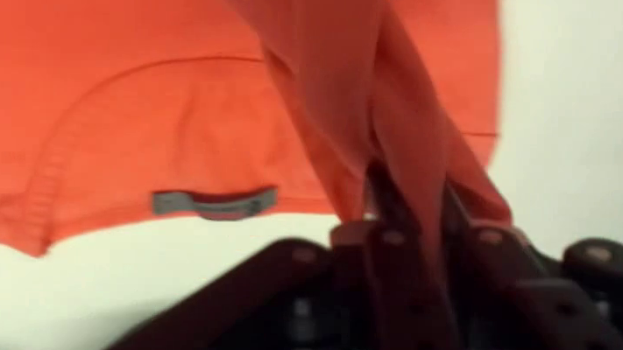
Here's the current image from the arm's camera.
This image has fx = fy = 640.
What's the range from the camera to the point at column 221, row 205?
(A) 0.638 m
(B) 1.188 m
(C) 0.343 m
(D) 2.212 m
C
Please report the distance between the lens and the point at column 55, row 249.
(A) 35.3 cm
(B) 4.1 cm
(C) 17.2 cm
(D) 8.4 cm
A
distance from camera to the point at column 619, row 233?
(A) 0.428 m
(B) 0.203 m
A
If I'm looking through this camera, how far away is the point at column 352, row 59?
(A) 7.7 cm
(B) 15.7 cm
B
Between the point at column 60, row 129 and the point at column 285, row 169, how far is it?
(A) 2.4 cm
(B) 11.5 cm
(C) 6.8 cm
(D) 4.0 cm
B
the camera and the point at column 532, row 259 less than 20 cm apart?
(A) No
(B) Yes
B
